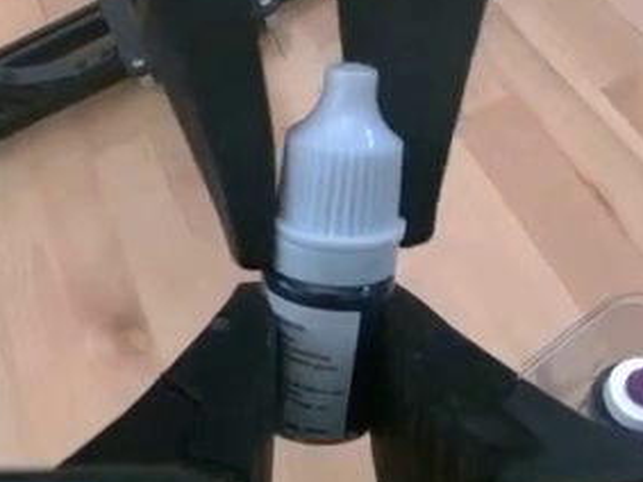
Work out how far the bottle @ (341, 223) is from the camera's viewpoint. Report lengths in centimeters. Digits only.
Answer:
9.0
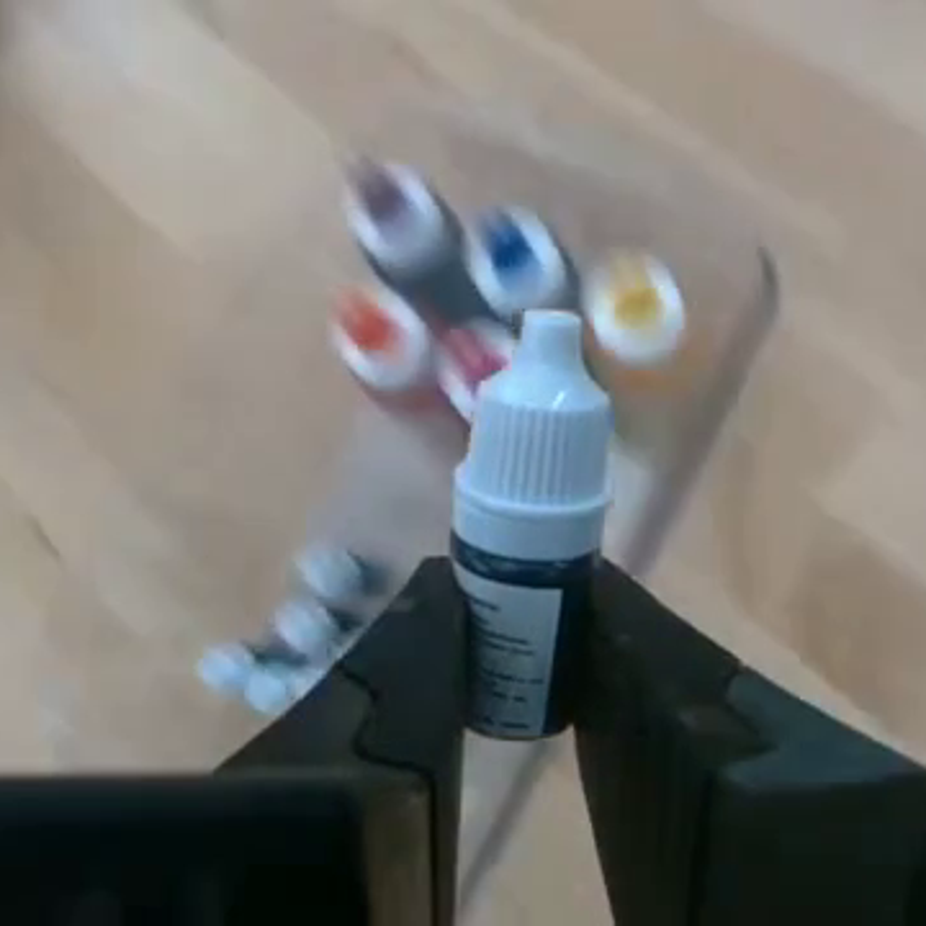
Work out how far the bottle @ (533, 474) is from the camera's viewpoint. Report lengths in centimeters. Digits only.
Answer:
9.1
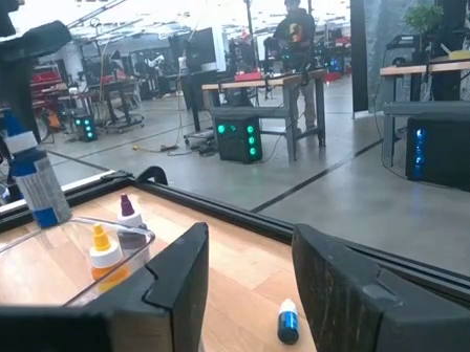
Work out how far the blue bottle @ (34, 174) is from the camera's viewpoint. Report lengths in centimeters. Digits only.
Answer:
32.7
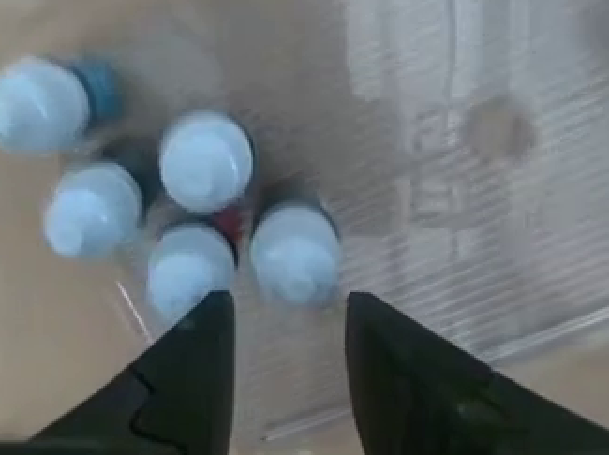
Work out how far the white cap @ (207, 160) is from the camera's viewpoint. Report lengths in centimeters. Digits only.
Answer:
11.0
